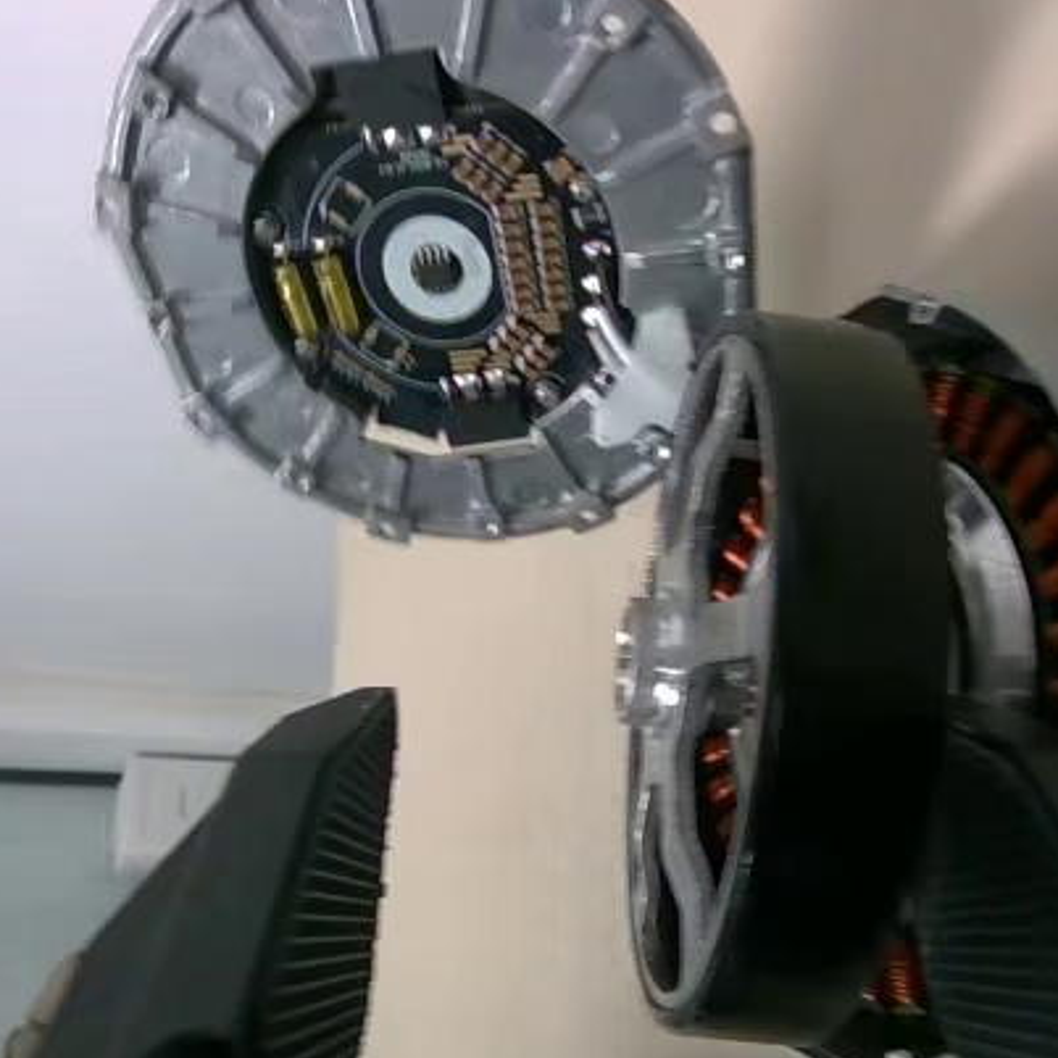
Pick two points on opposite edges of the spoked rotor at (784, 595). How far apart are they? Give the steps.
Real size ≈ 6.7 cm
Opposite edges: (784, 317), (784, 1043)
Size in the image = 1043 − 317 = 726 px
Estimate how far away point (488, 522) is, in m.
0.175
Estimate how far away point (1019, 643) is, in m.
0.105
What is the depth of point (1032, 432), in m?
0.106
